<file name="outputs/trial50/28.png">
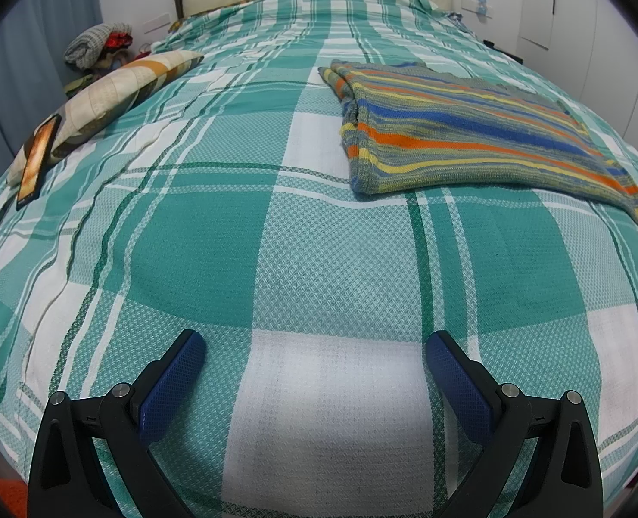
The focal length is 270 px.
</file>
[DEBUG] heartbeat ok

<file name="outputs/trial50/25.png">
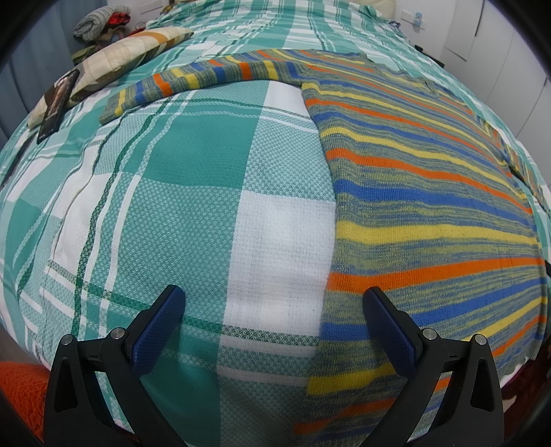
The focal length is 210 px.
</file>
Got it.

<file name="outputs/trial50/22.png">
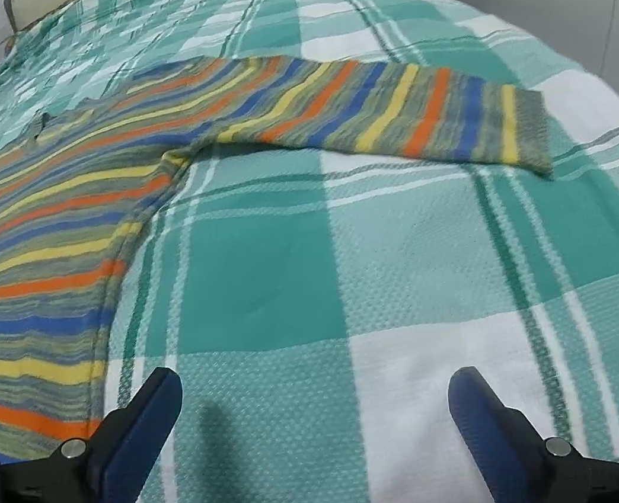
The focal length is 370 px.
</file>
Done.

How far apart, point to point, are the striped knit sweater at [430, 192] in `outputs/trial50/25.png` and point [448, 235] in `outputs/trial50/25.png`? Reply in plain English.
About 3.5 centimeters.
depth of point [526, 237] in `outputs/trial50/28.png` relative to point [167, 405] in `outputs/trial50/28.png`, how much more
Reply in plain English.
Something like 4.8 centimeters.
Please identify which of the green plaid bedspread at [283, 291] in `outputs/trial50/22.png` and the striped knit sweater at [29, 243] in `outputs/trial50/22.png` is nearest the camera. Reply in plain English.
That would be the green plaid bedspread.
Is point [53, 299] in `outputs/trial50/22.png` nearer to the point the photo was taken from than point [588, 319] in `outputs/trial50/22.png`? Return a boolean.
False
